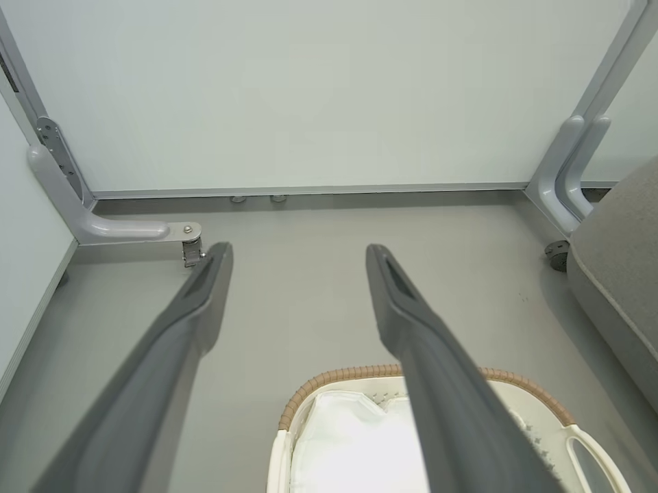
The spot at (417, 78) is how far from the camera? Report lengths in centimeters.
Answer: approximately 55.9 centimeters
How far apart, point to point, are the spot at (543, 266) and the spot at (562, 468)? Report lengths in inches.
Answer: approximately 17.4 inches
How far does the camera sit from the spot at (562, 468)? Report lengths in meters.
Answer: approximately 0.350 meters
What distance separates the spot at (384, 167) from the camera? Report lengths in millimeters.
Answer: approximately 677 millimeters
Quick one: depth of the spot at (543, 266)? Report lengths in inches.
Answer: approximately 27.8 inches
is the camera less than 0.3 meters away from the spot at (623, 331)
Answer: no
